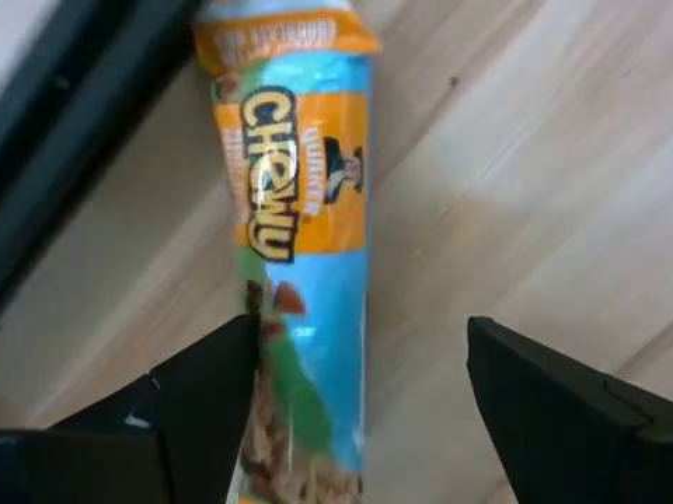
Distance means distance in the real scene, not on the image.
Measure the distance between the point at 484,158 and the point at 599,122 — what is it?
30 millimetres

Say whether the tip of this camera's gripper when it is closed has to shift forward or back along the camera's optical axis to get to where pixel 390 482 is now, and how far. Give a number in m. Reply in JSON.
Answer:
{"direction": "forward", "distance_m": 0.028}

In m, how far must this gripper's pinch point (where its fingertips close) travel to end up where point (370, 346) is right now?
0.02

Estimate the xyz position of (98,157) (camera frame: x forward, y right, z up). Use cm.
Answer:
(12.2, -6.5, 2.6)

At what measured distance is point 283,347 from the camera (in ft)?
0.35

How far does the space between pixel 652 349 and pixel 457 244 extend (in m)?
0.06

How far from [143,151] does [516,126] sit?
99mm

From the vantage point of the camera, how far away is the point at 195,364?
0.252 feet

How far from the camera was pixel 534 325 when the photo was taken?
0.422ft

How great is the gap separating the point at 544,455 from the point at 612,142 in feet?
0.28

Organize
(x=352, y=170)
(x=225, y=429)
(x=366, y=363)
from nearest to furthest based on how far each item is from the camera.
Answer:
(x=225, y=429) → (x=352, y=170) → (x=366, y=363)

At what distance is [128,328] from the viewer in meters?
0.13

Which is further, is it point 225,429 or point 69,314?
point 69,314

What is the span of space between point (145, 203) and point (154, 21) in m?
0.05

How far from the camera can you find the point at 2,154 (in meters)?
0.11

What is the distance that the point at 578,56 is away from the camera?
0.381 feet

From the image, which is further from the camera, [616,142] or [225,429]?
[616,142]

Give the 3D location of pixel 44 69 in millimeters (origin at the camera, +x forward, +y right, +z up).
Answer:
(110, -73, 45)

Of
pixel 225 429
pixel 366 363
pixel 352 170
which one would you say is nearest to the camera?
pixel 225 429

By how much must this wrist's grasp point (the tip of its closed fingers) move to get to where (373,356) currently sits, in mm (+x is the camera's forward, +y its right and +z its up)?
(21, 4, -10)

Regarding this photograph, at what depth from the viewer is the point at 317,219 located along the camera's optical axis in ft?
0.34

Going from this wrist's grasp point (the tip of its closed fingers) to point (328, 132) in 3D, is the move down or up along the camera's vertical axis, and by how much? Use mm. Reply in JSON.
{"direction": "up", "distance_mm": 46}

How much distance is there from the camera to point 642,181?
0.398 feet

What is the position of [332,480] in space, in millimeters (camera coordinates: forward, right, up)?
(111, -1, -57)

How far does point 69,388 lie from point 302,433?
0.08 metres

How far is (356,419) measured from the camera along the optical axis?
0.376ft
